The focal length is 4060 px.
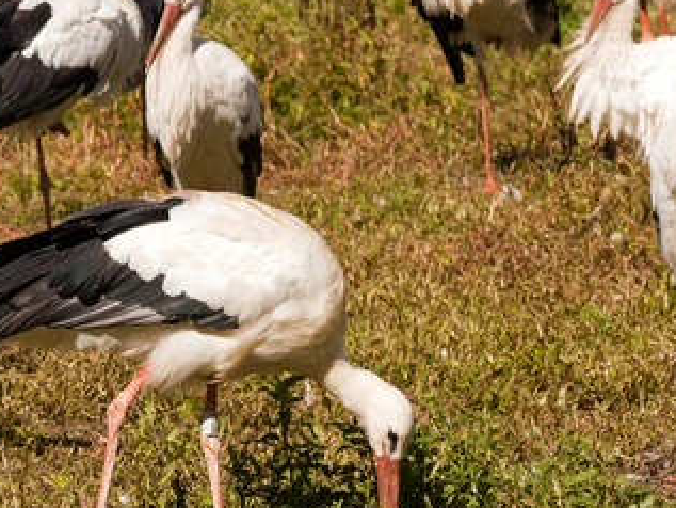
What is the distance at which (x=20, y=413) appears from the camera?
13145 millimetres

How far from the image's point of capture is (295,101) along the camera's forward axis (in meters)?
20.1

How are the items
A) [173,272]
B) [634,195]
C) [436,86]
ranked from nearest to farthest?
[173,272]
[634,195]
[436,86]

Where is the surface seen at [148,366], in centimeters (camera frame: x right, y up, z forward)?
(-50, -29, 1062)

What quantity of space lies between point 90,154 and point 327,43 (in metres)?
1.60

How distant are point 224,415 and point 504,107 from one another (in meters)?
7.98

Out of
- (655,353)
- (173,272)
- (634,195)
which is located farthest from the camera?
(634,195)

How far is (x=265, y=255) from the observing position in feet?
33.9

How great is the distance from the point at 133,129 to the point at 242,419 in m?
7.42

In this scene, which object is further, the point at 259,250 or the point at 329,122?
the point at 329,122

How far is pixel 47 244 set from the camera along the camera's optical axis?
1062 cm

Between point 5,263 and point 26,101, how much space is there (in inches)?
250

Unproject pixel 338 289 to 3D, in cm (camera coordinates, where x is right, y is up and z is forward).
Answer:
(0, -9, 1044)

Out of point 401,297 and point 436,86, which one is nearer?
point 401,297

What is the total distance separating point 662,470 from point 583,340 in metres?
2.26

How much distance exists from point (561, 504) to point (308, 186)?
28.7 ft

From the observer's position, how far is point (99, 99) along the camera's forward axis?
58.5 feet

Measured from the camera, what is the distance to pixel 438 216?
17.1 m

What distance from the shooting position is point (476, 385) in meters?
13.3

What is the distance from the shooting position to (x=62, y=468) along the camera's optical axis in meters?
12.1

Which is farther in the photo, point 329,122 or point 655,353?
point 329,122

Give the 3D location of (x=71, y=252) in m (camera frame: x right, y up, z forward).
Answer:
(-0.69, 0.00, 10.56)

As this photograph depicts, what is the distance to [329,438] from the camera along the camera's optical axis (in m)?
11.8
